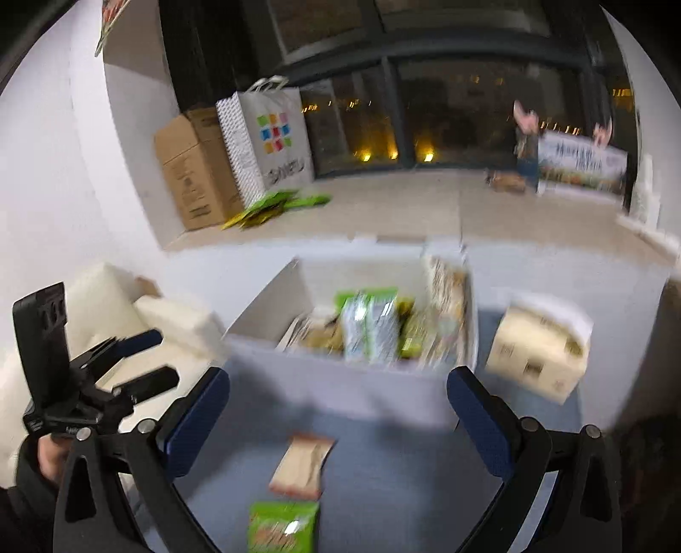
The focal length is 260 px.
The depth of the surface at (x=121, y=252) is 99.3 centimetres.
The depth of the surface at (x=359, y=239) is 44.2 centimetres.
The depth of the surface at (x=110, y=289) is 90.2 centimetres.
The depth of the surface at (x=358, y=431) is 29.2 centimetres.
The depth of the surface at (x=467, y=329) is 26.3 centimetres.
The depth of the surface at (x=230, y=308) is 76.5 centimetres.
